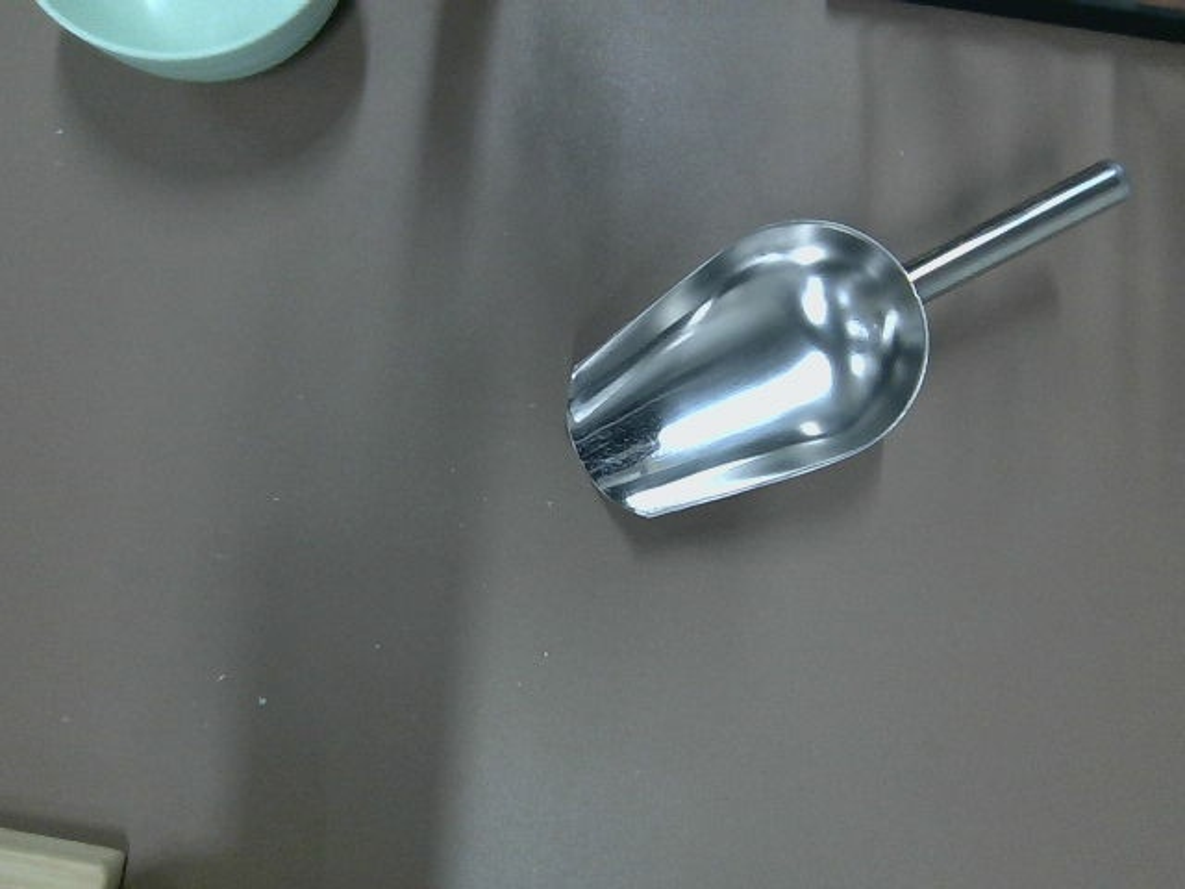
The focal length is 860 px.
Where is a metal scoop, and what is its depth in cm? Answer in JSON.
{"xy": [780, 360], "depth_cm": 34.9}
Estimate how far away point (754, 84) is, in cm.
38.8
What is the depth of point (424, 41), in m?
0.385
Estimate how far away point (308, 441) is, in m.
0.364
